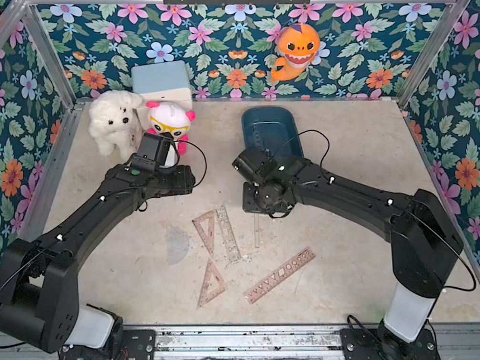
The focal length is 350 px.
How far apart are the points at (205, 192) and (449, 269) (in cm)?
62.9
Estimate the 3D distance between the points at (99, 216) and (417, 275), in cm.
46.2
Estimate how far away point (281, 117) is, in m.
1.113
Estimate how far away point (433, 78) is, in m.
1.106
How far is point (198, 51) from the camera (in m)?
1.123
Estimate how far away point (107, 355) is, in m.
0.681
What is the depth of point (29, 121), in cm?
104.5
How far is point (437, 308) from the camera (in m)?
0.812
